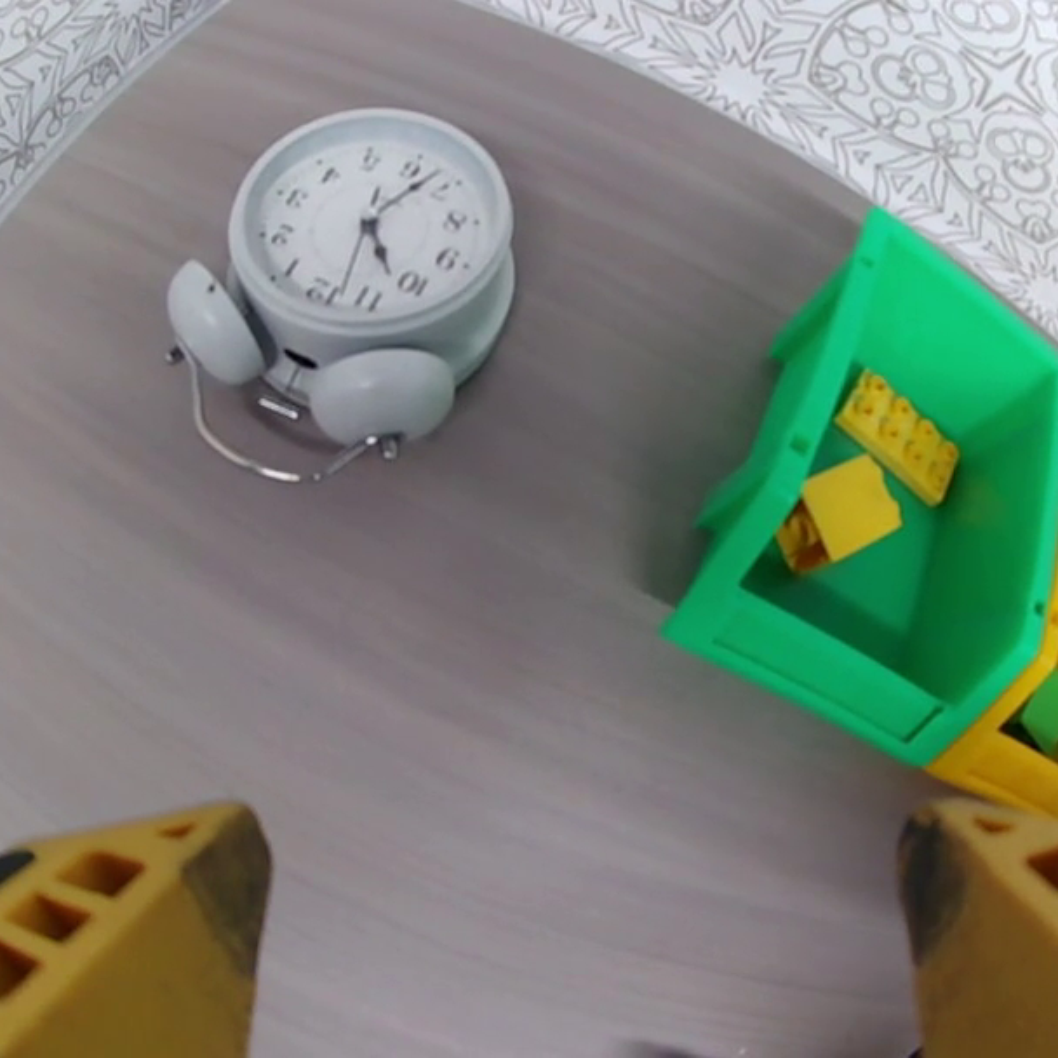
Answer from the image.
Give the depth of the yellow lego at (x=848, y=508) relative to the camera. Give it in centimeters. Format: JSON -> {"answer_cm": 25.9}
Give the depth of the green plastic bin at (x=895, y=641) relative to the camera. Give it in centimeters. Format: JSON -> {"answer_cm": 28.5}
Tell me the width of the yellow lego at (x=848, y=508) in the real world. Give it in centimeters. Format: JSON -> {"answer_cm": 3.2}
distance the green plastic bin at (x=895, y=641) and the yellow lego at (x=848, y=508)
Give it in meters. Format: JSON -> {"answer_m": 0.071}
